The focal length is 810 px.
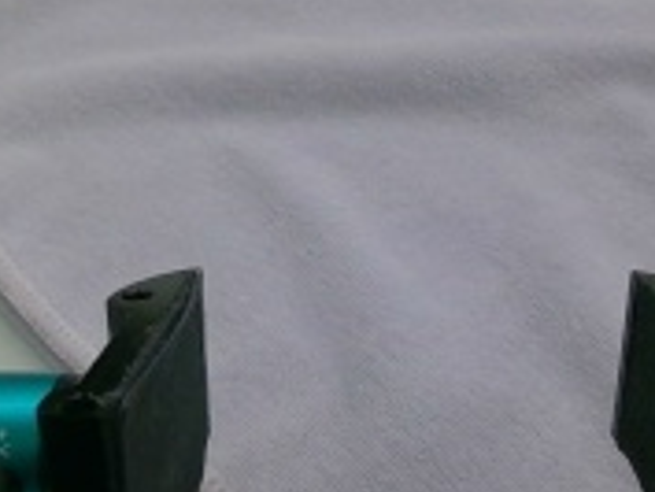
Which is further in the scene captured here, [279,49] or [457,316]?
[279,49]

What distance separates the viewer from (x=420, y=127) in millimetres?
250

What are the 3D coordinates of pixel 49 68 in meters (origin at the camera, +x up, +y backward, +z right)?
(0.058, -0.267, -0.090)

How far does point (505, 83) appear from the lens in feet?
0.875

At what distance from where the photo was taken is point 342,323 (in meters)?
0.201

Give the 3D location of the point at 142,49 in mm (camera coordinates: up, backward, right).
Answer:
(66, -274, -62)

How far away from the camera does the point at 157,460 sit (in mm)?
80

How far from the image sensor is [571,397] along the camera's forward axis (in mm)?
188

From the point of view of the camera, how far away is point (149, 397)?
79 millimetres

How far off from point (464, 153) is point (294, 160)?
5.1cm

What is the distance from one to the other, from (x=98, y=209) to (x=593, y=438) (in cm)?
14.3

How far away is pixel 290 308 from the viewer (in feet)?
0.669

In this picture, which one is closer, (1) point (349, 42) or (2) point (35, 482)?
(2) point (35, 482)

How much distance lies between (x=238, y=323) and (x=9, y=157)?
0.304 ft

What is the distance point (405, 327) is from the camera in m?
0.200

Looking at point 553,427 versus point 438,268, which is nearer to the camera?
point 553,427

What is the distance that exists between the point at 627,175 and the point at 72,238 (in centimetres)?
16.1

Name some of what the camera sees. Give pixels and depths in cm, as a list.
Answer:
- towel (479, 127): 25.1 cm
